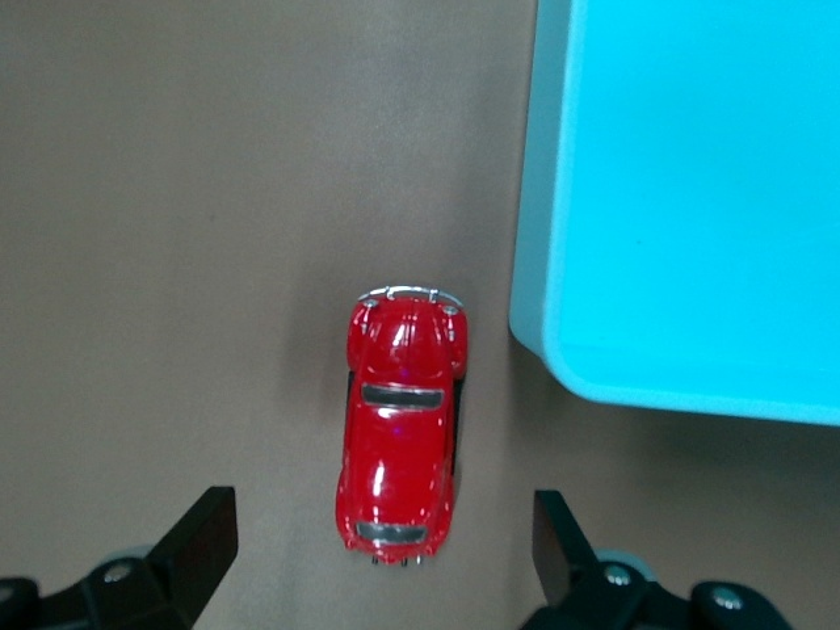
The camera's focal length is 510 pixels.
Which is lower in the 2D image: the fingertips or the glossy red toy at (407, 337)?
The fingertips are lower in the 2D image.
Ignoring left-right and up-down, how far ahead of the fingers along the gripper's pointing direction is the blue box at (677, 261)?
Close to 6.0 centimeters.
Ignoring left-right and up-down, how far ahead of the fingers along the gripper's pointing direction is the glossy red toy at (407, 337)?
Close to 3.7 centimeters.
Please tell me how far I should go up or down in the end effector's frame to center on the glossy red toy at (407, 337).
Move the gripper 4.8 centimeters up.
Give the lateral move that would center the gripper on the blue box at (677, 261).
Something like 12.0 centimeters right.
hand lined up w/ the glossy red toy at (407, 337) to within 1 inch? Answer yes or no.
No
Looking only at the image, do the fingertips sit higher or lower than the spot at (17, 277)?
The fingertips are lower in the image.
